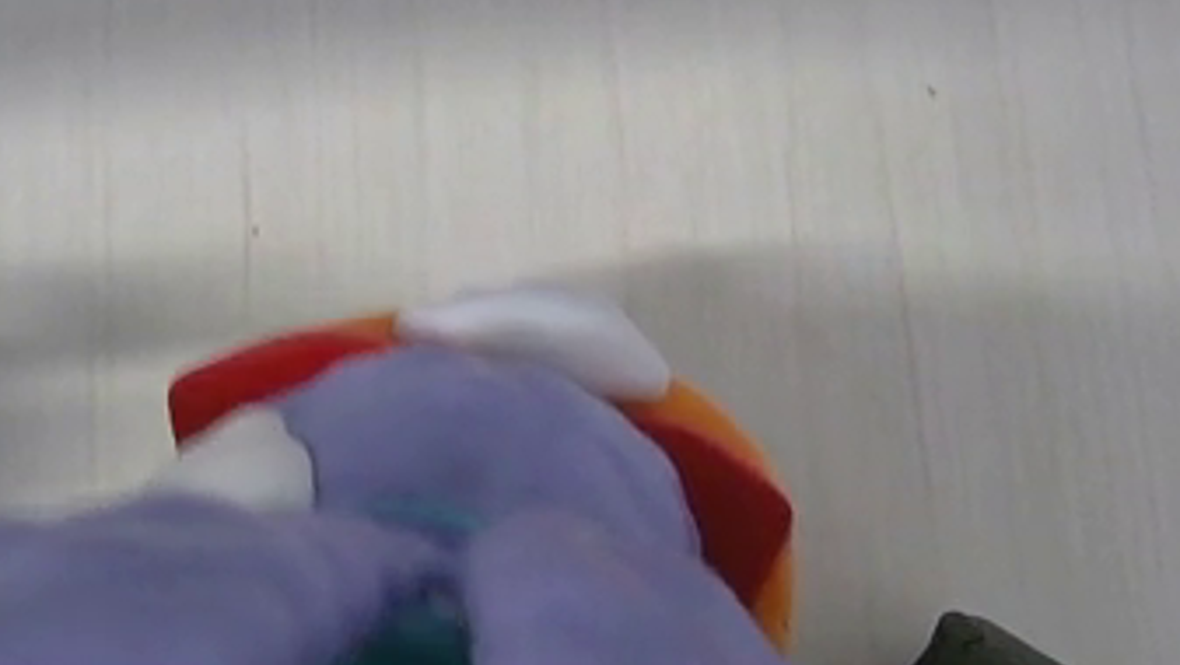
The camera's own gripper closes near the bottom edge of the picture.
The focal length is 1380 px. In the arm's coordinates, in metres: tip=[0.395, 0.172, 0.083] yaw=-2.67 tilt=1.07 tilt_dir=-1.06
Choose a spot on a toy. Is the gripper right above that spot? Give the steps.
Toy: at (453, 572)
Where the gripper would land: (545, 650)
Offset right in the image ≈ 0.002 m
Offset up in the image ≈ 0.000 m
Image right, in the arm's axes = (cos(yaw), sin(yaw)) = (cos(-2.67), sin(-2.67)) = (-0.891, -0.454)
Image up, in the arm's axes = (-sin(yaw), cos(yaw)) = (0.454, -0.891)
Move = offset right · image right + offset up · image up = 0.002 · (-0.891, -0.454) + 0.000 · (0.454, -0.891) = (-0.002, -0.001) m
Goal = tip + move = (0.395, 0.172) + (-0.002, -0.001) = (0.393, 0.171) m
Length of the move = √((-0.002)² + (-0.001)²) = 0.002 m
Lined up (within 0.02 m)? 0.002 < 0.02, so yes
